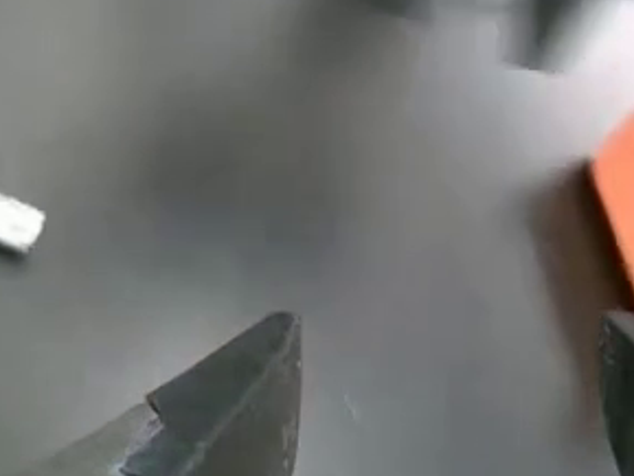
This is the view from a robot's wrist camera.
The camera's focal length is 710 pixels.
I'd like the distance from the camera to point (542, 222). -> 12.9 in
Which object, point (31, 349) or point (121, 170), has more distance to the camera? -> Point (121, 170)
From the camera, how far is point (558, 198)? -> 13.4 in
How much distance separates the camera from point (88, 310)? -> 8.6 in
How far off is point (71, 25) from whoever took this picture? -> 10.3 in
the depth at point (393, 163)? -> 11.9 in
